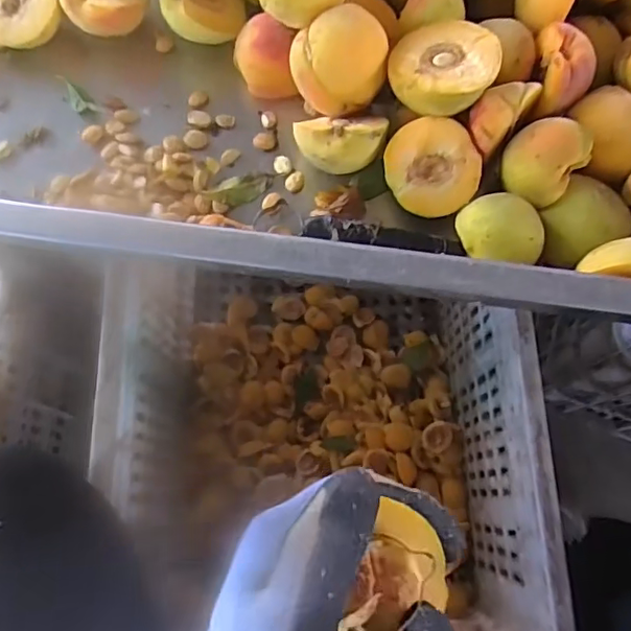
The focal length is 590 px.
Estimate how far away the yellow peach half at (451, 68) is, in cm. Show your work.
Edges: (387, 68), (500, 68)
Physical size ≈ 7.0 cm
Size in the image = 500 − 387 = 113 px
Depth = focal length × physical size / size in the image = 590 × 7.0 / 113 = 36.5 cm
